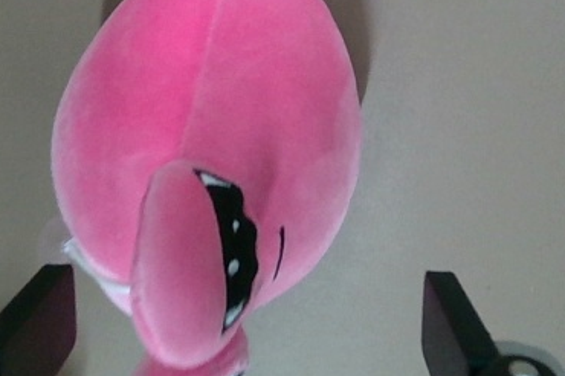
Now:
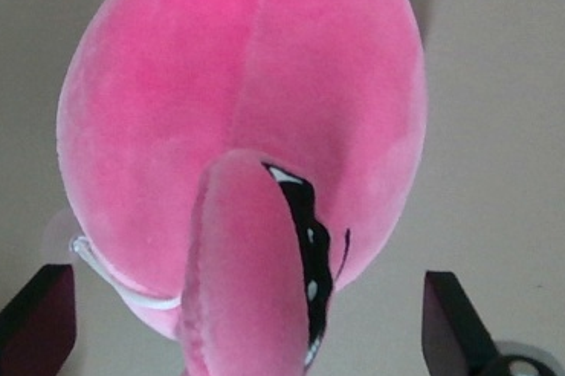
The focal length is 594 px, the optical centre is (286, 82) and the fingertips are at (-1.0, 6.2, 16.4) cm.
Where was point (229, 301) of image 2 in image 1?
[158, 267]
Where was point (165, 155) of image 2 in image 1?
[130, 168]
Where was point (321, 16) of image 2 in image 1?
[257, 55]
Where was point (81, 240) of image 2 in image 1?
[71, 242]
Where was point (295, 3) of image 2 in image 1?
[236, 45]
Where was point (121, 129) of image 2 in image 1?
[98, 148]
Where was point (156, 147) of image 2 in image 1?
[123, 162]
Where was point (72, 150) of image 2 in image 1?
[61, 167]
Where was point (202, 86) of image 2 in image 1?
[159, 113]
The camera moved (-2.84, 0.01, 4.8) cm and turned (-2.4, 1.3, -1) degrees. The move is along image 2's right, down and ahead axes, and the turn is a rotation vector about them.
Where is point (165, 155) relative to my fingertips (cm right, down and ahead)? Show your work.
In image 1: (130, 168)
Lens distortion: small
With the camera's turn undone = (130, 168) rotated by (2.4, -1.3, 1) degrees = (115, 140)
Disparity in x = 115 - 165 = -50 px
Pixels from centre = 115 - 286 = -171 px
Depth = (focal length * move right - pixels from centre * move ahead) / disparity = (594 * (-2.84) - (-171) * 4.8) / (-50) = (-1686.96 - (-820.8)) / (-50) = -866.16 / (-50) = 17.3 cm
Right of the camera = (x - centre x) * depth / focal length = (165 - 286) * 17.3 / 594 = -3.5 cm
Down from the camera = (y - centre y) * depth / focal length = (155 - 82) * 17.3 / 594 = 2.1 cm
Offset = (right, down, depth) - fingertips = (-3.5, 2.1, 17.3) - (-1.0, 6.2, 16.4) = (-2.5, -4.1, 0.9) cm
Between the fingers? no
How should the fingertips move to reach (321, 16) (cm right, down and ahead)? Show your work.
In image 1: (257, 55)
Lens distortion: small
With the camera's turn undone = (257, 55) rotated by (2.4, -1.3, 1) degrees = (244, 29)
Disparity in x = 244 - 321 = -77 px
Pixels from centre = 244 - 286 = -42 px
Depth = (focal length * move right - pixels from centre * move ahead) / disparity = (594 * (-2.84) - (-42) * 4.8) / (-77) = (-1686.96 - (-201.6)) / (-77) = -1485.36 / (-77) = 19.3 cm
Right of the camera = (x - centre x) * depth / focal length = (321 - 286) * 19.3 / 594 = 1.1 cm
Down from the camera = (y - centre y) * depth / focal length = (16 - 82) * 19.3 / 594 = -2.1 cm
Offset = (right, down, depth) - fingertips = (1.1, -2.1, 19.3) - (-1.0, 6.2, 16.4) = (2.1, -8.3, 2.9) cm
Between the fingers? no
